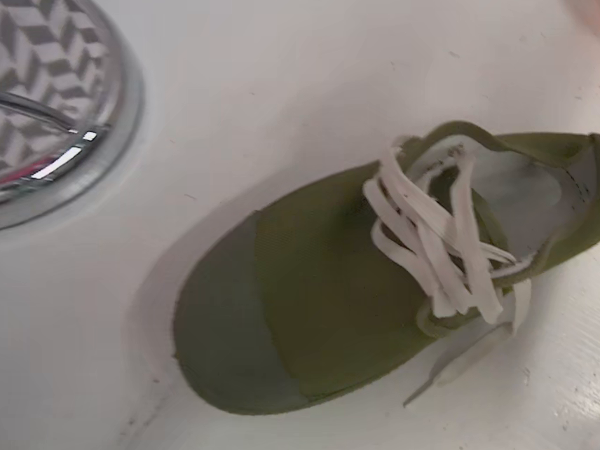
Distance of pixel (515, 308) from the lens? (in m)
0.259 m.
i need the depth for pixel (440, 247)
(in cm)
20.4 cm.
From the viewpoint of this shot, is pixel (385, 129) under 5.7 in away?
No.
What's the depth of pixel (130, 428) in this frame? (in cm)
25.8 cm.
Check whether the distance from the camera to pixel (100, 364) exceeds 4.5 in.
Yes.
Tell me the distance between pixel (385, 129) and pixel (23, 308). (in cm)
20.4 cm.
